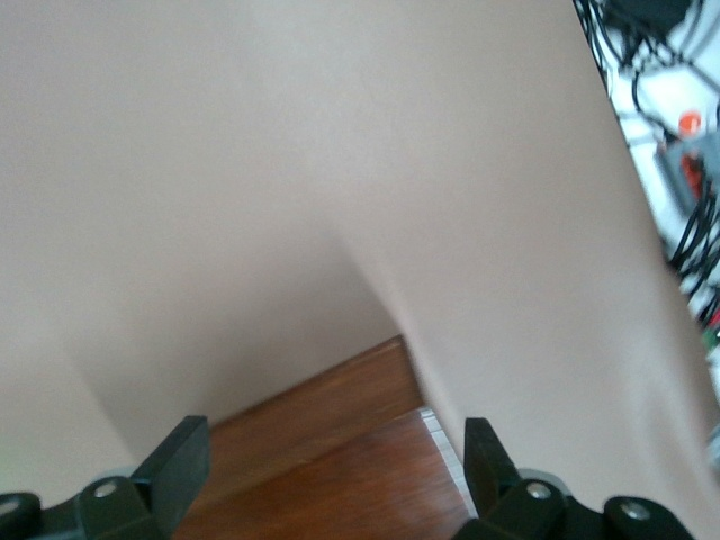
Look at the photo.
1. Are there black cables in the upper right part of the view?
Yes, there are tangled black cables there.
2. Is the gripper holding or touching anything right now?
No, it doesn't appear to be holding anything between its fingers.
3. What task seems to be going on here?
Unclear from this view
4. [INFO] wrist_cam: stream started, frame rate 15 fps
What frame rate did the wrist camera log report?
15 fps
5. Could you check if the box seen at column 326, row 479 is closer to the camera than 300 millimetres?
No
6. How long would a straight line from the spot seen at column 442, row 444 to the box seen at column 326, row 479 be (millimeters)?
102
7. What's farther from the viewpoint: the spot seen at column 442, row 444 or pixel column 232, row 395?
pixel column 232, row 395
